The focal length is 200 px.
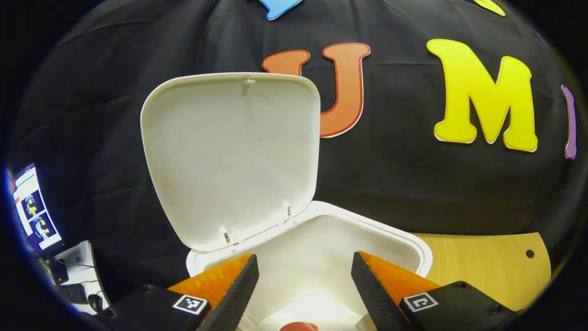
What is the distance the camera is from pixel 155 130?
0.123 meters

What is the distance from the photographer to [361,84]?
16.69 inches

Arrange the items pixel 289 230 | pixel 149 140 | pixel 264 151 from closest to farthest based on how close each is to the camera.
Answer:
pixel 149 140 → pixel 264 151 → pixel 289 230

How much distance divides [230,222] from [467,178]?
53.1cm

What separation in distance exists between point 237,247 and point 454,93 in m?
0.539

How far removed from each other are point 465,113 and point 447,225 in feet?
1.187

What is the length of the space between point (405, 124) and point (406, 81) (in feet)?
0.391

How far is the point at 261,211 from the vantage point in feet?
0.738

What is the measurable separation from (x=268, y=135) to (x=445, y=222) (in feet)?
1.829

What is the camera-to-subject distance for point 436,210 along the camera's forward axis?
0.422m

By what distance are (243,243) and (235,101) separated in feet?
0.560

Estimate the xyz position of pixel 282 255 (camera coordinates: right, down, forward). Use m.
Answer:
(-0.018, 0.146, 0.253)

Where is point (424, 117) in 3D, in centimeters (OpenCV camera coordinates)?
(30.3, -13.3, 37.3)

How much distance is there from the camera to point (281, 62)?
50.3cm

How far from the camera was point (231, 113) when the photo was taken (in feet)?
0.548

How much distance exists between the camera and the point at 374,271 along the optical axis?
0.328 ft

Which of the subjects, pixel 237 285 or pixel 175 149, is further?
pixel 175 149

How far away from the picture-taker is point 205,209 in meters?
0.174

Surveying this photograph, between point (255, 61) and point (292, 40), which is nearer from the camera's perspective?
point (292, 40)

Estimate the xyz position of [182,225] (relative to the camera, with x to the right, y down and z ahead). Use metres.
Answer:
(-0.108, 0.063, 0.157)

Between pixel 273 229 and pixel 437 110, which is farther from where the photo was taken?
pixel 437 110

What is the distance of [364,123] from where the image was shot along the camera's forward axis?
0.451 meters

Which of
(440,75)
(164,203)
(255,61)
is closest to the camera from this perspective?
(164,203)
